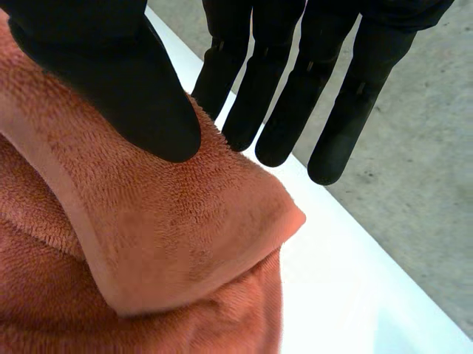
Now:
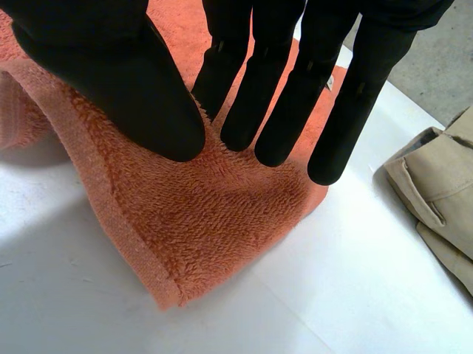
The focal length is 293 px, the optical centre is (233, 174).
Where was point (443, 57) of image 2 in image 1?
[445, 246]
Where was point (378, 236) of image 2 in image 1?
out of view
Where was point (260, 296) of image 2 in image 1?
out of view
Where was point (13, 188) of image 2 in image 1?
out of view
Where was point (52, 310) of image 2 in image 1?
out of view
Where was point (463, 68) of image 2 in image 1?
[466, 262]
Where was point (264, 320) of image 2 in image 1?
out of view
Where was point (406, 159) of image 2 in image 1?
out of view
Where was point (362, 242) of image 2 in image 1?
out of view
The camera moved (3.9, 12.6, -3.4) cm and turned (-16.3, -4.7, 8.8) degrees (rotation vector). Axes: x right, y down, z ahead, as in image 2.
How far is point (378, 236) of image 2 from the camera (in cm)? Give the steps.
Match in image 1: out of view, so can't triangulate
Depth ~ 20.3 cm
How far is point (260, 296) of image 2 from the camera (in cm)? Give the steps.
Match in image 1: out of view, so can't triangulate
Depth ~ 13.5 cm
